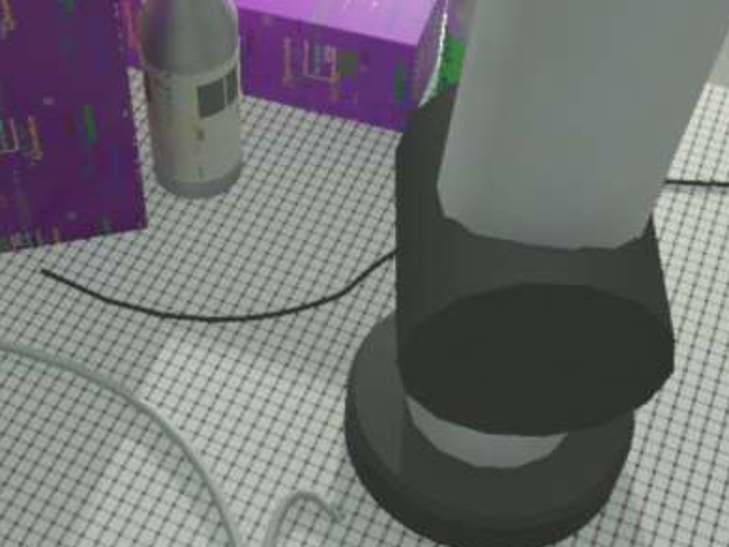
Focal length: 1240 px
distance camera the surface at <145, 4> Its depth is about 63.4cm.
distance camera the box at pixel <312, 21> Its depth is about 71.5cm.
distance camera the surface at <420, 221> Its depth is about 49.4cm.
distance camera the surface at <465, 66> Its depth is about 44.3cm.
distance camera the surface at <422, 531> Its depth is about 58.5cm.
